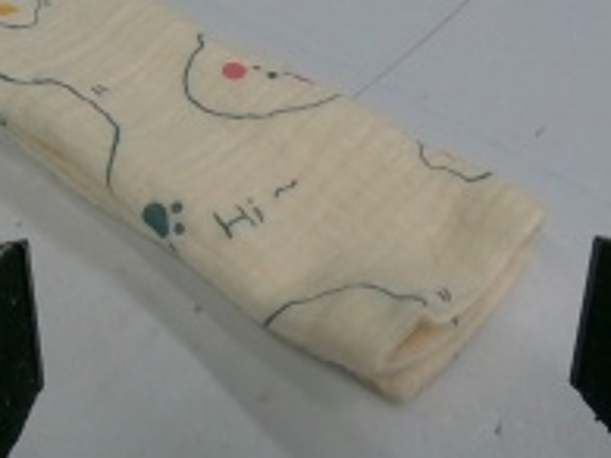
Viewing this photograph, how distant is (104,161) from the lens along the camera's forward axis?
0.19 meters

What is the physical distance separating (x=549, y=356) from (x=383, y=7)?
0.15 metres

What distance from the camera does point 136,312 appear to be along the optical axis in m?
0.18

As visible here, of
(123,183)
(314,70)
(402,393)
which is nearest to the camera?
(402,393)

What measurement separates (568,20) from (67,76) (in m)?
0.17

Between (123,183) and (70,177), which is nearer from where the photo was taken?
(123,183)

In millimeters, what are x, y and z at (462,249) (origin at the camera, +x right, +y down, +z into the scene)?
(38, 5, 172)

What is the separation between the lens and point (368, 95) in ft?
0.77

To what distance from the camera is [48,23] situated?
0.774 ft

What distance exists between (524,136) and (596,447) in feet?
0.32

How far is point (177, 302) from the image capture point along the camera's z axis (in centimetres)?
18.6

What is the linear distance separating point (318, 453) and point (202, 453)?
0.091 ft

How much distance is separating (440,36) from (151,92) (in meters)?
0.11

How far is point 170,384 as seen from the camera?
172mm

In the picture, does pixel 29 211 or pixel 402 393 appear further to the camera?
pixel 29 211

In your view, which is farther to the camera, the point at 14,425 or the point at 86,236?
the point at 86,236

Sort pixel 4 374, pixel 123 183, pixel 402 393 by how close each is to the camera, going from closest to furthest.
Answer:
pixel 4 374 < pixel 402 393 < pixel 123 183

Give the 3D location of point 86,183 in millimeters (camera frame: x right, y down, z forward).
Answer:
(-67, -14, 204)

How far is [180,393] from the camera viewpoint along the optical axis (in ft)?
0.56

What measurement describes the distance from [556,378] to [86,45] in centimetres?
17.5

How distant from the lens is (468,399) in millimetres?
168

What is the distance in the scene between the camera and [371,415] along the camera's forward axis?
0.543 ft

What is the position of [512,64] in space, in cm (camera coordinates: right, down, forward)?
(6.9, -5.5, 24.0)
